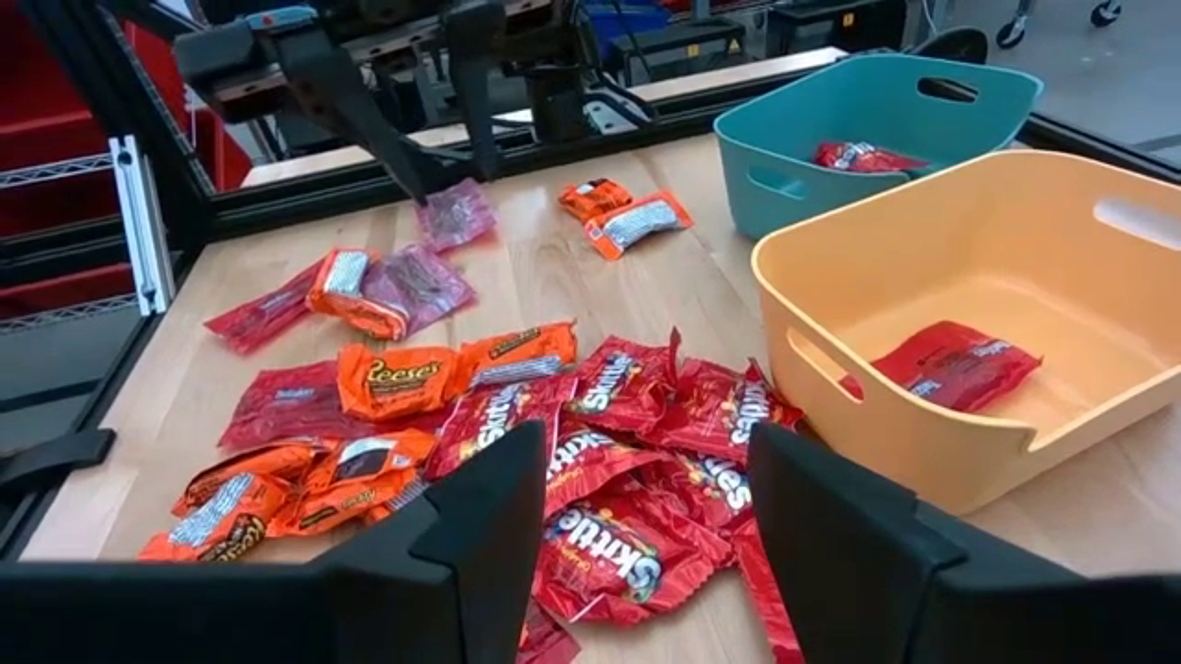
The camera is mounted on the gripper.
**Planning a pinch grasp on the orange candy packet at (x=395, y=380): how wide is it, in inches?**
Close to 2.5 in.

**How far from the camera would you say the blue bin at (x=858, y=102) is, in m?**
Roughly 0.498 m.

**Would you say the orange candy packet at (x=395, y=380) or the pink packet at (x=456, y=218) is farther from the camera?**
The farther one is the pink packet.

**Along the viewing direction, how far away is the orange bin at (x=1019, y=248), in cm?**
The camera is 34.9 cm from the orange bin at (x=1019, y=248).

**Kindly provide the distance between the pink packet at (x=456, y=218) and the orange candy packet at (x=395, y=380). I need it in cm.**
21.9 cm

